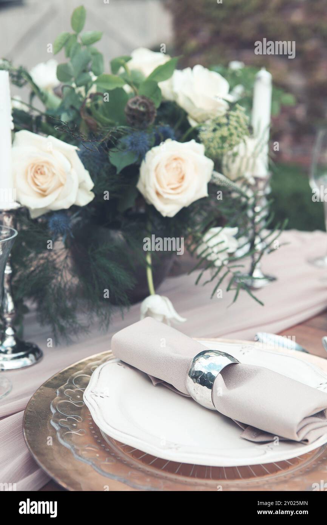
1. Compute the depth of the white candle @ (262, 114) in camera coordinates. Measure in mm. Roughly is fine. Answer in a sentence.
The white candle @ (262, 114) sits about 1077 millimetres away.
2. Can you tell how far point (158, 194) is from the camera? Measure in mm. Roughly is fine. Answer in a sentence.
It's 883 millimetres away.
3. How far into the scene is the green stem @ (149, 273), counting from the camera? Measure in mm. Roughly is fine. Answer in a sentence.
The green stem @ (149, 273) sits about 915 millimetres away.
